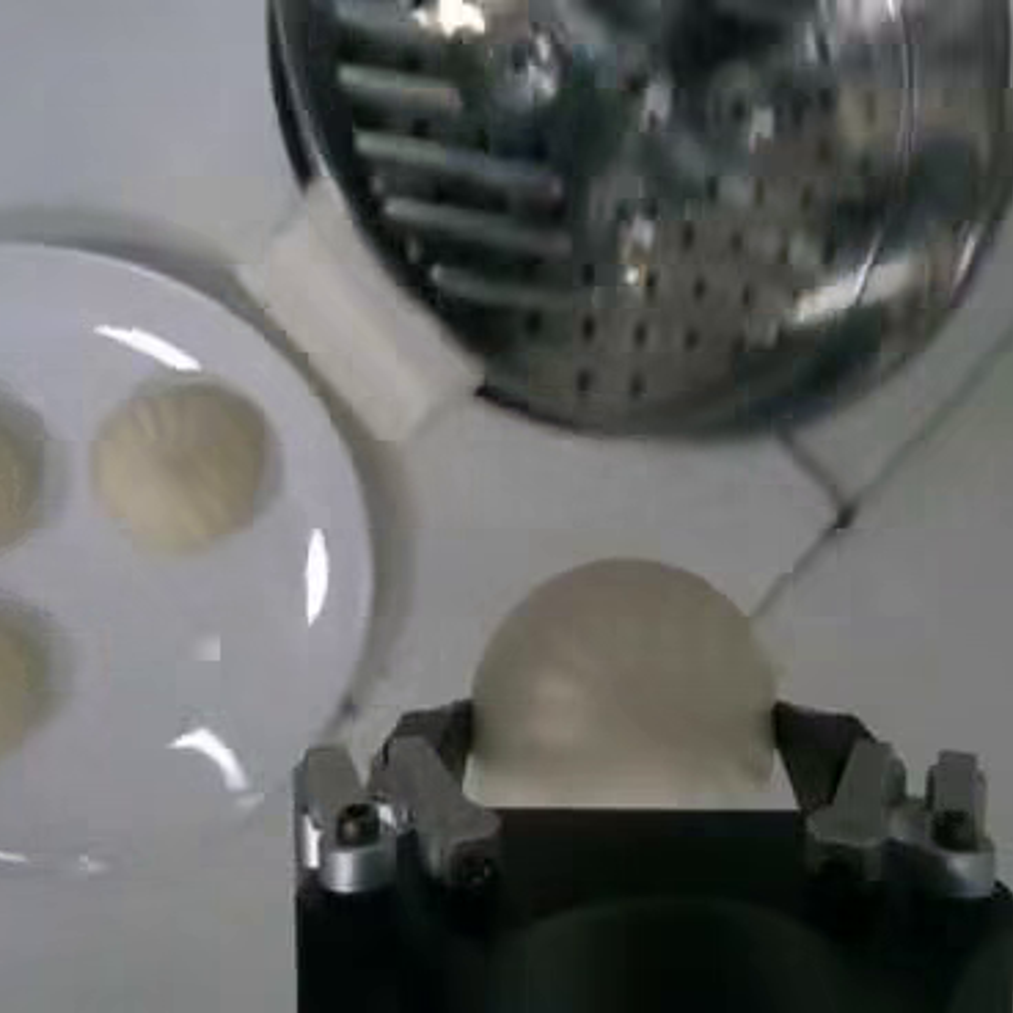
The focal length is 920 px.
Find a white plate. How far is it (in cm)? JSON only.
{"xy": [207, 642], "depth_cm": 49.0}
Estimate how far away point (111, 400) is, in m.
0.458
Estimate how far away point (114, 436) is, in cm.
44.7
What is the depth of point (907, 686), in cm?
64.7
